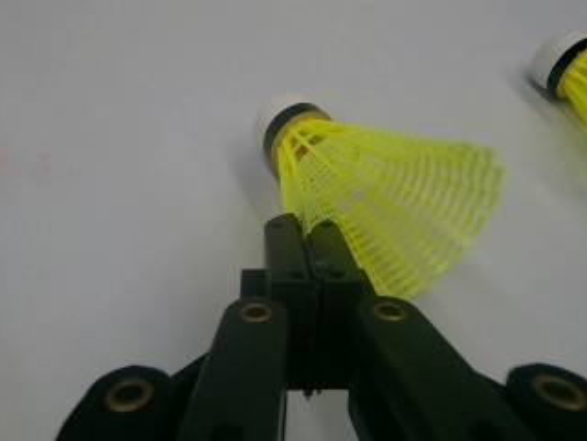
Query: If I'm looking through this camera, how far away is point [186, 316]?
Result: The distance from the camera to point [186, 316] is 120 millimeters.
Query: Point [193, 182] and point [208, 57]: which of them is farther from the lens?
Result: As for point [193, 182] and point [208, 57], the farther away is point [208, 57].
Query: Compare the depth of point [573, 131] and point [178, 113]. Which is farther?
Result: Comparing point [573, 131] with point [178, 113], the object at greater depth is point [573, 131].
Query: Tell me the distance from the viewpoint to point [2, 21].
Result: Measured from the camera, point [2, 21] is 182 millimeters away.
